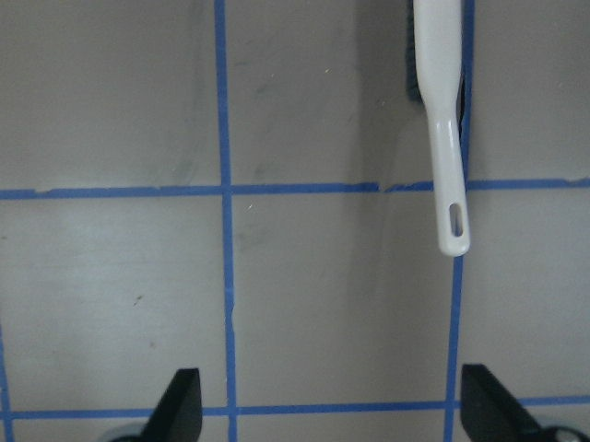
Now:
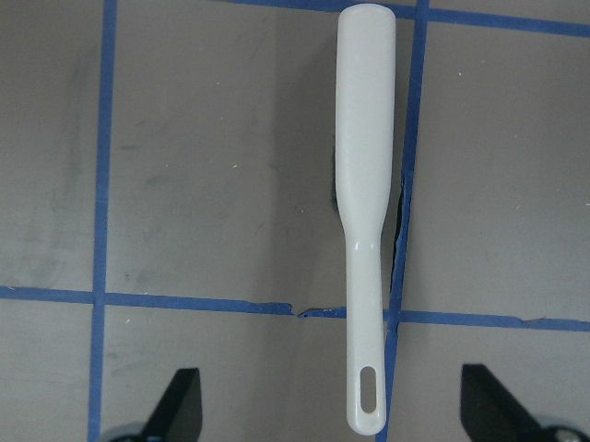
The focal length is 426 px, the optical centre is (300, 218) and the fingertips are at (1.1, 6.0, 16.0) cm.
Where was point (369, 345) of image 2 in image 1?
[454, 188]
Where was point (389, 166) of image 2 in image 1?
[459, 50]
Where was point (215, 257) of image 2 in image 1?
[315, 148]
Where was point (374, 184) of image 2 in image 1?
[449, 65]
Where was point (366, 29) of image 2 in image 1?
out of view
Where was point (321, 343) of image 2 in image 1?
[404, 213]
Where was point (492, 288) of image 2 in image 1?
[542, 156]
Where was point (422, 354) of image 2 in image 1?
[486, 216]
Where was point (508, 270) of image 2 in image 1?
[554, 140]
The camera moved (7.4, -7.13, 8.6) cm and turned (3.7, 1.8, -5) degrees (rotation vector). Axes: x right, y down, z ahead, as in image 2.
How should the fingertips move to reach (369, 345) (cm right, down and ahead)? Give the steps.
In image 1: (454, 188)
Lens distortion: small
Corrected for the turn = (454, 188) rotated by (-3.7, -1.8, 5) degrees = (440, 228)
Disparity in y = 228 − 345 = -117 px
Pixels from centre = 228 − 218 = 10 px
Depth = (focal length × move down − pixels from centre × move ahead) / disparity = (426 × (-7.13) − 10 × 8.6) / (-117) = (-3037.38 − 86) / (-117) = -3123.38 / (-117) = 26.7 cm
Right of the camera = (x − centre x) × depth / focal length = (369 − 300) × 26.7 / 426 = 4.3 cm
Down from the camera = (y − centre y) × depth / focal length = (345 − 218) × 26.7 / 426 = 8.0 cm
From the fingertips = (right, down, depth) − fingertips = (4.3, 8.0, 26.7) − (1.1, 6.0, 16.0) = (3.2, 2.0, 10.7) cm
If I closed now, would that point be between the fingertips? no
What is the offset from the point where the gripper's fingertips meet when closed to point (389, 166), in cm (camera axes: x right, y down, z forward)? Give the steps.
In image 1: (459, 50)
Lens distortion: small
Corrected for the turn = (459, 50) rotated by (-3.7, -1.8, 5) degrees = (453, 96)
Disparity in y = 96 − 166 = -70 px
Pixels from centre = 96 − 218 = -122 px
Depth = (focal length × move down − pixels from centre × move ahead) / disparity = (426 × (-7.13) − (-122) × 8.6) / (-70) = (-3037.38 − (-1049.2)) / (-70) = -1988.18 / (-70) = 28.4 cm
Right of the camera = (x − centre x) × depth / focal length = (389 − 300) × 28.4 / 426 = 5.9 cm
Down from the camera = (y − centre y) × depth / focal length = (166 − 218) × 28.4 / 426 = -3.5 cm
From the fingertips = (right, down, depth) − fingertips = (5.9, -3.5, 28.4) − (1.1, 6.0, 16.0) = (4.8, -9.5, 12.4) cm
If I closed now, would that point be between the fingertips? no
